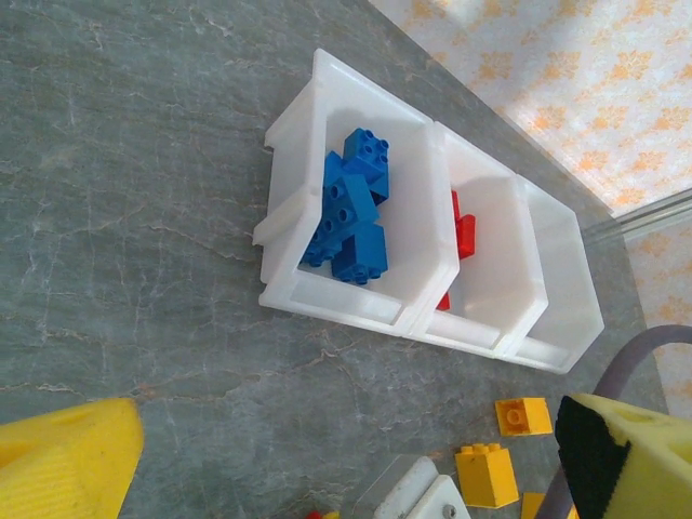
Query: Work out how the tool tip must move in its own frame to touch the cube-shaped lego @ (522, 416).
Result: right by 16.3 cm / down by 22.7 cm / forward by 22.1 cm
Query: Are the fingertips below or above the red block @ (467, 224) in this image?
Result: below
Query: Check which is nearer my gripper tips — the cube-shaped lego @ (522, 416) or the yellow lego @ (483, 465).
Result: yellow lego
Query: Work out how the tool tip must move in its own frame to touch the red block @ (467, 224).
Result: right by 12.1 cm / down by 8.1 cm / forward by 33.2 cm
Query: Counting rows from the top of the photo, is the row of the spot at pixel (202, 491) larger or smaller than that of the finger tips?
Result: larger
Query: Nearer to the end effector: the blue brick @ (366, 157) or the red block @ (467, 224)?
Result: blue brick
